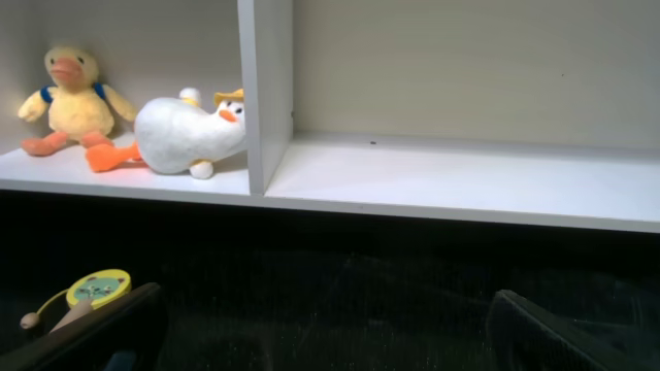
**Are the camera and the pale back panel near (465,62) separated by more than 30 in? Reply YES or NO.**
NO

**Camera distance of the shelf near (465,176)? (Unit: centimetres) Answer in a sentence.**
Seen from the camera, the shelf near (465,176) lies at a depth of 35.6 cm.

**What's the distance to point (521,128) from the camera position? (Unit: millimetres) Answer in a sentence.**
Point (521,128) appears at a camera distance of 427 mm.

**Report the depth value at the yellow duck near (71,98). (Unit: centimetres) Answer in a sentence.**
Measured from the camera, the yellow duck near (71,98) is 38.1 cm away.

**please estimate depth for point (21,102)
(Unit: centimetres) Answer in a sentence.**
The estimated depth of point (21,102) from the camera is 38.8 cm.

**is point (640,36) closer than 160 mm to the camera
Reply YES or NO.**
NO

